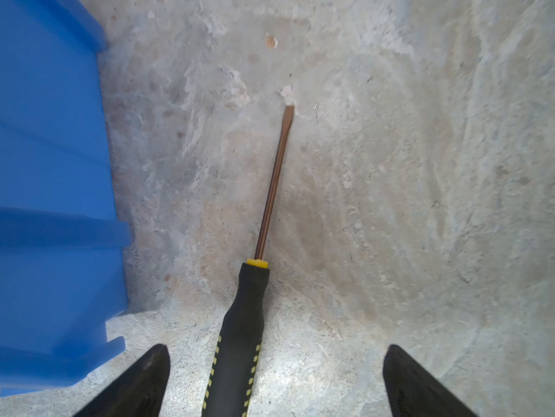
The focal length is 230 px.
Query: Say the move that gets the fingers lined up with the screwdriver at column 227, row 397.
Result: Left: 2.7 centimetres and down: 4.8 centimetres
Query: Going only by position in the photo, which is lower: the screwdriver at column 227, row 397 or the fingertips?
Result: The screwdriver at column 227, row 397
